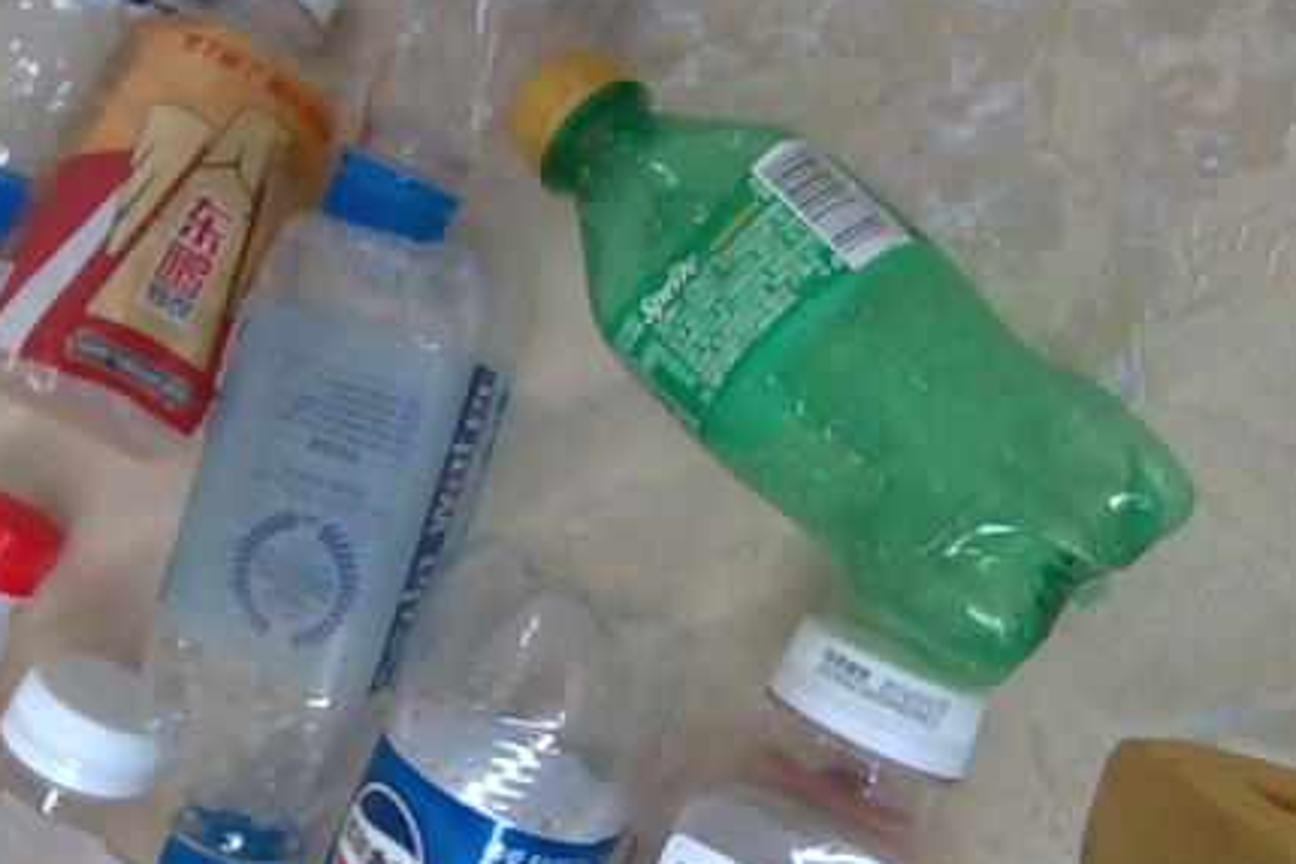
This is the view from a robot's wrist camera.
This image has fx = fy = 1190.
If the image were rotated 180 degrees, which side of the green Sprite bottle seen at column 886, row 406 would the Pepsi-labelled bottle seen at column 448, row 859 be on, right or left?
right
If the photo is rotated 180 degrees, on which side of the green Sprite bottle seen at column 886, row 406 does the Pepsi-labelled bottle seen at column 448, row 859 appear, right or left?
right
